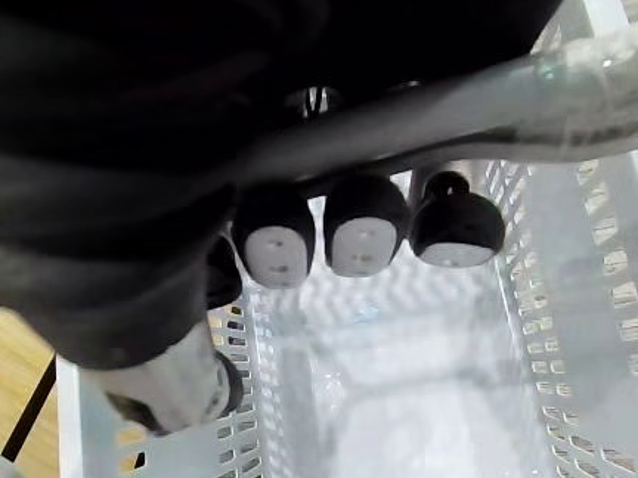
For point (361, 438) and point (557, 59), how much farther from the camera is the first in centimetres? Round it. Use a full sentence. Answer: Point (361, 438) is farther from the camera than point (557, 59) by 26 cm.
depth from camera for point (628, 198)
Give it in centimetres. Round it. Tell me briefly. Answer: By my estimate, point (628, 198) is 16 cm from the camera.
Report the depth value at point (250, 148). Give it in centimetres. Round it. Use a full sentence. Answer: In this image, the depth of point (250, 148) is roughly 8 cm.
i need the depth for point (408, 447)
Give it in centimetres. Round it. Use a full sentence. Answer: Relative to the camera, point (408, 447) sits at a depth of 33 cm.
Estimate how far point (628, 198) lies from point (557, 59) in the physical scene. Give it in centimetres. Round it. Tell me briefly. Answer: Point (557, 59) and point (628, 198) sit about 11 cm from each other.
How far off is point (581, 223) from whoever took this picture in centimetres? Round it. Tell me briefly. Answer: By my estimate, point (581, 223) is 19 cm from the camera.
